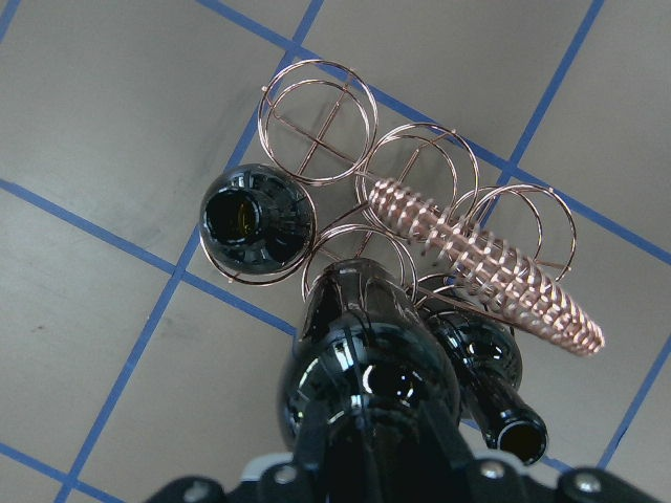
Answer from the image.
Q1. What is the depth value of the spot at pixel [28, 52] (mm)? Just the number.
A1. 444

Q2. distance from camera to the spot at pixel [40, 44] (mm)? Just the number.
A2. 444

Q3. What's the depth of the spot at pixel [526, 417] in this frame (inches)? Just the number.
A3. 9.0

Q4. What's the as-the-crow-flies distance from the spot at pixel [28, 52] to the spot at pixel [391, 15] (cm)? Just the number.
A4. 33.8

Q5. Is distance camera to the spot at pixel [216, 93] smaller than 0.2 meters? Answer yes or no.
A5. No

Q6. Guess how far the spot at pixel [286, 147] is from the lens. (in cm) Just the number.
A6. 46.0

